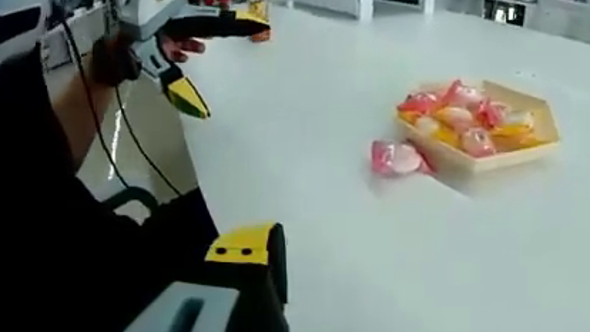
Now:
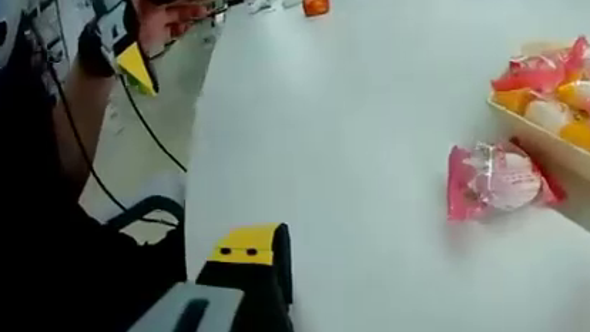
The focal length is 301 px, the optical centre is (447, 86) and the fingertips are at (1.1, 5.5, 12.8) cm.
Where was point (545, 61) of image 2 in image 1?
[428, 96]
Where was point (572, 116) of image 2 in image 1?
[442, 127]
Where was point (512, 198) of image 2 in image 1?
[405, 166]
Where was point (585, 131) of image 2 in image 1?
[450, 135]
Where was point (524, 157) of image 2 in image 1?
[412, 147]
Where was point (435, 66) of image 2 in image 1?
[358, 93]
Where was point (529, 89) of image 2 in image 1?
[417, 111]
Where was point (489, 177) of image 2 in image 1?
[392, 154]
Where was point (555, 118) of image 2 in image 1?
[431, 127]
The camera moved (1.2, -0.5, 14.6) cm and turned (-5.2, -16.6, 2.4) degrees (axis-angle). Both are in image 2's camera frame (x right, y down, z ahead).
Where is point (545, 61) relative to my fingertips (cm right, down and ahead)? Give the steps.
In image 1: (428, 96)
Lens distortion: too large to triangulate
Estimated depth ≈ 19.4 cm
Right of the camera ≈ 6.5 cm
Down from the camera ≈ -1.6 cm
From the fingertips = (right, down, depth) - fingertips = (6.5, -1.6, 19.4) - (1.1, 5.5, 12.8) = (5.4, -7.1, 6.6) cm
Between the fingers? no
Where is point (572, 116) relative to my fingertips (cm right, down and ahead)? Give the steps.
In image 1: (442, 127)
Lens distortion: too large to triangulate
Estimated depth ≈ 17.0 cm
Right of the camera ≈ 7.5 cm
Down from the camera ≈ 1.8 cm
From the fingertips = (right, down, depth) - fingertips = (7.5, 1.8, 17.0) - (1.1, 5.5, 12.8) = (6.4, -3.7, 4.2) cm
Between the fingers? no
